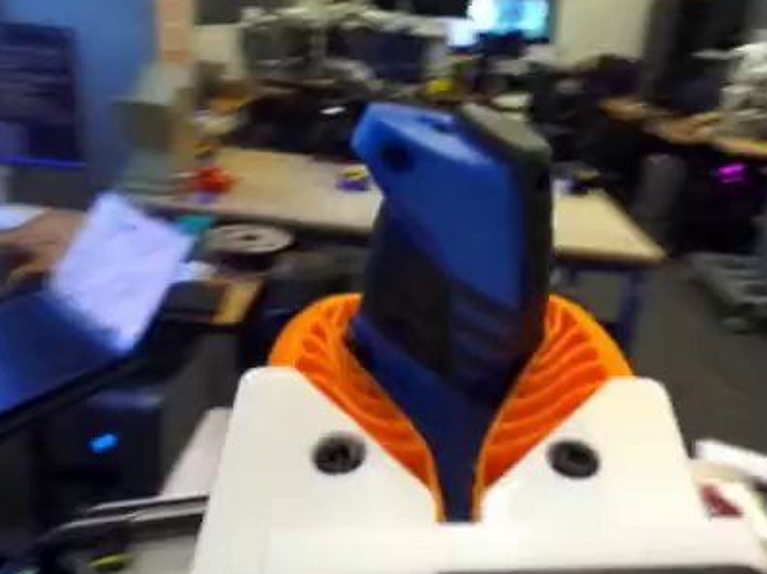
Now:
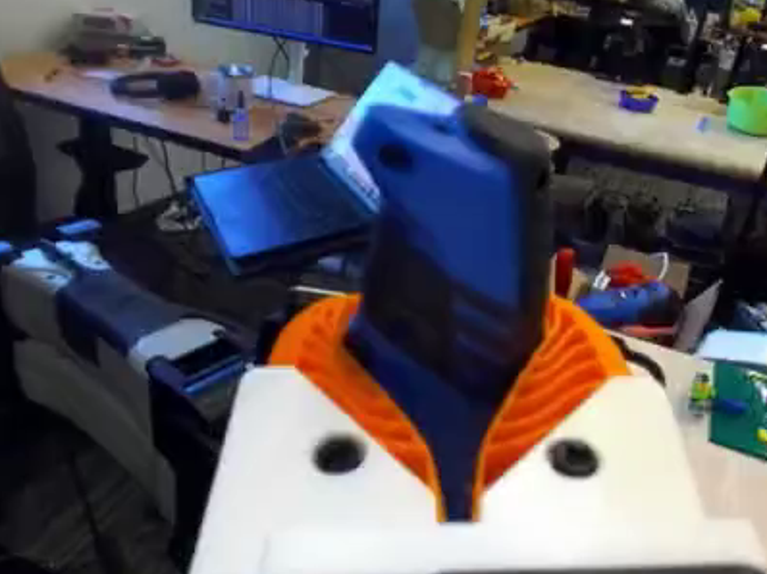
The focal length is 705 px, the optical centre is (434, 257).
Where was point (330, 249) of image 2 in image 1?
[68, 396]
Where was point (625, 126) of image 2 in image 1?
[347, 206]
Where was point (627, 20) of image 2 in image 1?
[333, 109]
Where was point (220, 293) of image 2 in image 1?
out of view
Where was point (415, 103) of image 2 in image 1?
[137, 235]
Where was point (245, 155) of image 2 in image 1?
out of view
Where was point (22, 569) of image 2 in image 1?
out of view
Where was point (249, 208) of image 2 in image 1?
out of view
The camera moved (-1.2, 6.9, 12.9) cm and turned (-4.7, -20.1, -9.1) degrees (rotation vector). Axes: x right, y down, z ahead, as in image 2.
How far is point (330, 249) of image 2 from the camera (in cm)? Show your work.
In image 1: (68, 396)
Lens distortion: small
Without the rotation = (68, 396) rotated by (4.7, 20.1, 9.1) degrees = (334, 291)
Parallax in y = 291 - 249 = 42 px
Pixels from centre = 291 - 257 = 34 px
Depth = (focal length · move down - pixels from centre · move ahead) / parallax = (705 · 6.9 - 34 · 12.9) / 42 = (4864.5 - 438.6) / 42 = 4425.9 / 42 = 105.4 cm
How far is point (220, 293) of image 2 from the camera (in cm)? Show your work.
In image 1: out of view, so can't triangulate
Depth by eye ≈ 241.9 cm
